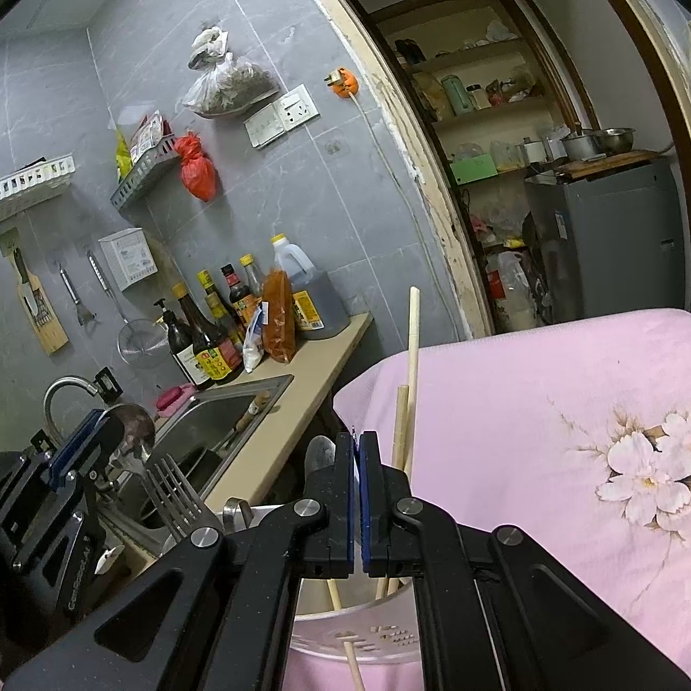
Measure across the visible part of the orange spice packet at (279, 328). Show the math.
Actual span ~ 20.4 cm
Endpoints: (278, 269), (280, 362)
Apparent span = sqrt((280 - 278)**2 + (362 - 269)**2) = 93 px
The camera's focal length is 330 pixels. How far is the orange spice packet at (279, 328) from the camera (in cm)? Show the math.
Depth = focal length * actual span / apparent span = 330 * 20.4 / 93 = 72.4 cm
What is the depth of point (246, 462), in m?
0.445
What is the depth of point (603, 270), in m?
0.785
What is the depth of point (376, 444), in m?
0.116
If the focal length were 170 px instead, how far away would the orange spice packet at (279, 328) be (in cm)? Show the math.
Depth = focal length * actual span / apparent span = 170 * 20.4 / 93 = 37.3 cm
